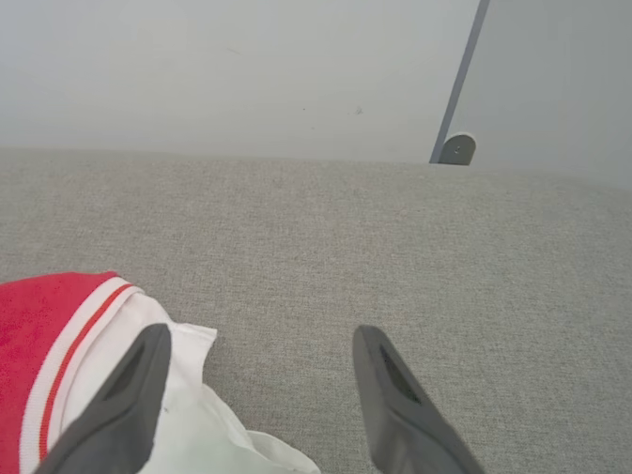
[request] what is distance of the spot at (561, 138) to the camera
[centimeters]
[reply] 67.6cm
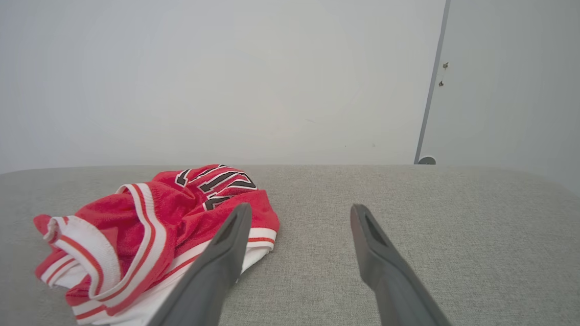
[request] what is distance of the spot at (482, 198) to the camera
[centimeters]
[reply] 29.9cm
